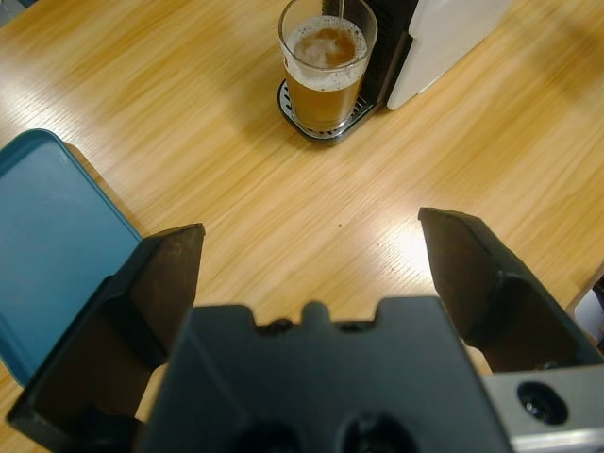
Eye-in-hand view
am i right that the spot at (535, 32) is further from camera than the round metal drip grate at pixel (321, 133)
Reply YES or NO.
YES
